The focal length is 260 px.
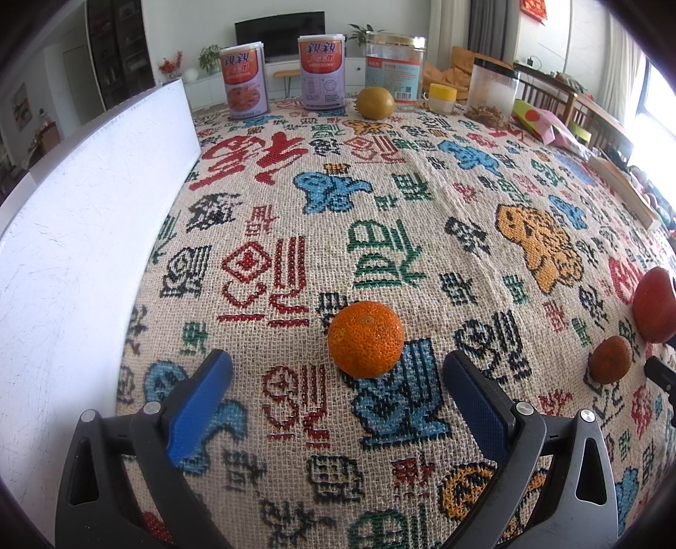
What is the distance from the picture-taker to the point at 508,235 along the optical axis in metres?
0.17

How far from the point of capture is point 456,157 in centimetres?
23.4

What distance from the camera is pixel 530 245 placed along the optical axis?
15.8 cm

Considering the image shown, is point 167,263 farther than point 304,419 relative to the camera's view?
Yes

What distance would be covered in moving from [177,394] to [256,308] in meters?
0.07

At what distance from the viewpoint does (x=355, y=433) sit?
9.6cm

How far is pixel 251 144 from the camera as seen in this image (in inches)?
10.14

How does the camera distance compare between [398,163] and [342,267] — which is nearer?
[342,267]

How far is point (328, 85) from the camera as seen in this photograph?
0.29 meters

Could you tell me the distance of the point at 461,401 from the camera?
3.40 inches

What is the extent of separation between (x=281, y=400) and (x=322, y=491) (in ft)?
0.15

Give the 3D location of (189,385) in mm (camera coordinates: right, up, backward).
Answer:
(-52, -38, -77)

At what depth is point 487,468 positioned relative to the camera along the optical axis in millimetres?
79

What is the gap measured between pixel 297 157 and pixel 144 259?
0.17 meters

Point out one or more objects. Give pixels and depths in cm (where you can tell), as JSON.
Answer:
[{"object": "flat white board", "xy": [80, 237]}, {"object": "bright mandarin", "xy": [366, 339], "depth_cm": 9.8}]

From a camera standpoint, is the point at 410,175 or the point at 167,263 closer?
the point at 167,263

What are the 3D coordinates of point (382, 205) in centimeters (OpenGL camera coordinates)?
(3.5, 5.5, -18.4)

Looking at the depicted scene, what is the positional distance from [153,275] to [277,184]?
0.12 m
